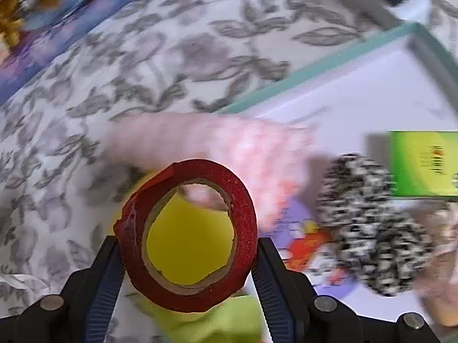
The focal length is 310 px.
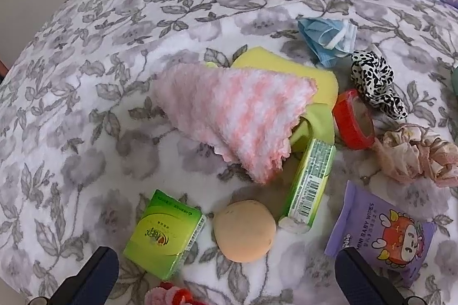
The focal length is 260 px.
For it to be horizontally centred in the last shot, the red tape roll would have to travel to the left.
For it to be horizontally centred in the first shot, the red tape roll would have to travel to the right.
